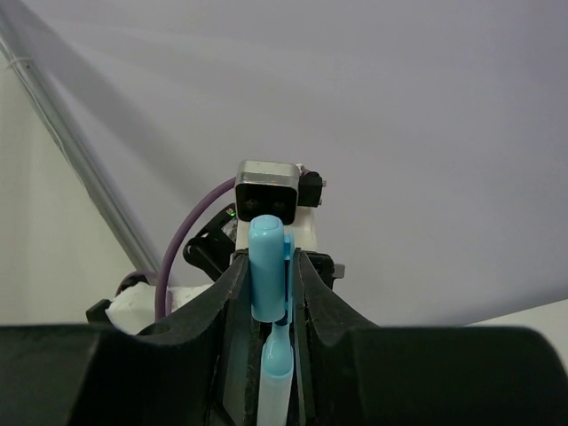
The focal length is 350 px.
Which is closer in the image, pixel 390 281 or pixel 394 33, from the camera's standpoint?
pixel 394 33

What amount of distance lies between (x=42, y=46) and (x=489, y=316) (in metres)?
0.987

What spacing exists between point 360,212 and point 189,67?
398 mm

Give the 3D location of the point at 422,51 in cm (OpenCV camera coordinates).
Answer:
(21.0, -25.1, 53.3)

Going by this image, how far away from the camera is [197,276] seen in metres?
0.719

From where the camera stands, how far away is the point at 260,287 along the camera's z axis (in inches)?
4.08

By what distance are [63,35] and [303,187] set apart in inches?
25.53

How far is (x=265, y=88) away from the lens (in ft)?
1.955

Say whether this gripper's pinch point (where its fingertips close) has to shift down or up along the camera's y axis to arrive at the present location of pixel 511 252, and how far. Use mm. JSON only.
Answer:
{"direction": "down", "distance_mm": 47}

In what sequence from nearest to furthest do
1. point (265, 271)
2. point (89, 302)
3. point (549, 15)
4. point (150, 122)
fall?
point (265, 271) → point (549, 15) → point (150, 122) → point (89, 302)

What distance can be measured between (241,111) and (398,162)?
0.286 metres

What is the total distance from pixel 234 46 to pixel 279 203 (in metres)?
0.442

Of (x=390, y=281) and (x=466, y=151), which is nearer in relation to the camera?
(x=466, y=151)

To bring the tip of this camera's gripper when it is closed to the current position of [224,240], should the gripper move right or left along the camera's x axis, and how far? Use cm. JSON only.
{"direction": "left", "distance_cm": 5.0}

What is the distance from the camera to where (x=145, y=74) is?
2.058 ft

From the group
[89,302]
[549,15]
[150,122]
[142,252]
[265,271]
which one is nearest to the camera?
[265,271]

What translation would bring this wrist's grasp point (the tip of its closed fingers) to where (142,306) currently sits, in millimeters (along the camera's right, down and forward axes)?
(-176, 96, 293)

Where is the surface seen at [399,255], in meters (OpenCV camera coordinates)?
(0.215, 0.075, 0.659)

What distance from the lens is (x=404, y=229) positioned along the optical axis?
640 millimetres

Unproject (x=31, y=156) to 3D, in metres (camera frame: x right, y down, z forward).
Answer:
(-0.551, -0.128, 0.751)

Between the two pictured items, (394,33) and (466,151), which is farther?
(466,151)

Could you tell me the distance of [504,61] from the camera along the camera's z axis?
51.8cm

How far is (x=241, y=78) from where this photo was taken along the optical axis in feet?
1.959

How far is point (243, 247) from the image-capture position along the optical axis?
0.297 meters

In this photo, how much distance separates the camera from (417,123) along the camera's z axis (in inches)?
22.48

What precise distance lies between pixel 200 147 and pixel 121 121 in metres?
0.165

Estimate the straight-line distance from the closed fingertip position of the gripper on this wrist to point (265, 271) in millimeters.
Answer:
28
